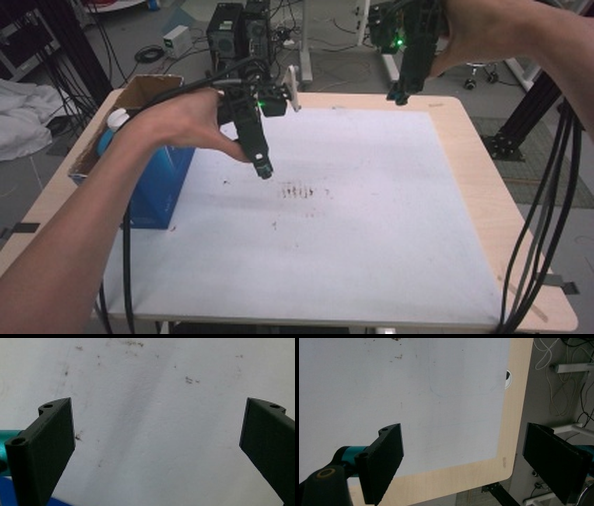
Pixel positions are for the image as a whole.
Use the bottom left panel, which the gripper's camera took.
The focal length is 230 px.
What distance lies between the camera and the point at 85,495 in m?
0.289

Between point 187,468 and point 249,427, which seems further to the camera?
point 187,468

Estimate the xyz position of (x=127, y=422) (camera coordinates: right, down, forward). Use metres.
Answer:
(-0.023, 0.001, 0.264)

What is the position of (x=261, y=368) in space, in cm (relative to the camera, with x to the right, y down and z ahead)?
(12.2, -5.7, 24.6)

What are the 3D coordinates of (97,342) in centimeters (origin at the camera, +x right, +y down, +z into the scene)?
(-5.5, -8.6, 24.3)

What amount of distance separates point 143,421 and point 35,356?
14.3 centimetres

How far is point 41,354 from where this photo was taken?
0.247m

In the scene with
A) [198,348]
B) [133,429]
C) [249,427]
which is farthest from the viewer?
[133,429]

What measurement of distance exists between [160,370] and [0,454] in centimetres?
19.8

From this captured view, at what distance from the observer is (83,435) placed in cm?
27.0

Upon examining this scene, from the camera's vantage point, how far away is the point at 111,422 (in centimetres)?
26.5

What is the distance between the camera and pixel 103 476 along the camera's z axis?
28.2 centimetres

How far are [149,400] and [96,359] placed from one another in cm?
7.4

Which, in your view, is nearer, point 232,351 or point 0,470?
point 0,470

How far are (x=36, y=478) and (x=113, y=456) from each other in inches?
8.13

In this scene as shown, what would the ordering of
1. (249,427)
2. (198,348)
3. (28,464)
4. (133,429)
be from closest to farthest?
(28,464), (249,427), (198,348), (133,429)

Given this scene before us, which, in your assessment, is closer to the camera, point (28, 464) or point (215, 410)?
point (28, 464)

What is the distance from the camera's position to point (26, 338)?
24.3 centimetres

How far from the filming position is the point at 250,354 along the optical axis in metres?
0.242

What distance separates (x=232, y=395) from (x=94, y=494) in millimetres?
202

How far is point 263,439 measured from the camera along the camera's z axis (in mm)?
94

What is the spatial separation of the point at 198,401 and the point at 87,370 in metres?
0.128

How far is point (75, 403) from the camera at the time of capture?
260 mm
